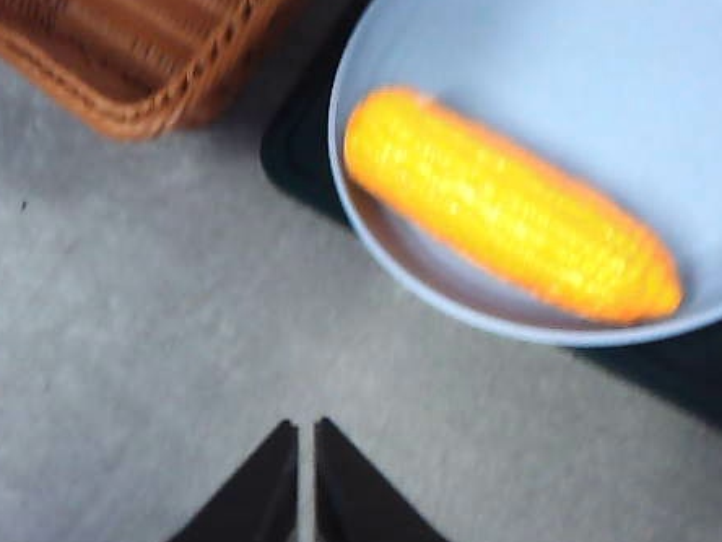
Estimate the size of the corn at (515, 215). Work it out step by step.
Physical span ≈ 13.6 cm
Opposite edges: (349, 119), (676, 308)
Span in pixels = √((676 − 349)² + (308 − 119)²) = 378 px
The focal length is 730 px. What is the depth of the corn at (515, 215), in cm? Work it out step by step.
Depth = focal length × physical span / span in pixels = 730 × 13.6 / 378 = 26.3 cm
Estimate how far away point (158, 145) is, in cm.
37.6
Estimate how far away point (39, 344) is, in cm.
35.9
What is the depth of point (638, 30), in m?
0.308
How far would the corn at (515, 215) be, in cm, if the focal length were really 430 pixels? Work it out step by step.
Depth = focal length × physical span / span in pixels = 430 × 13.6 / 378 = 15.5 cm
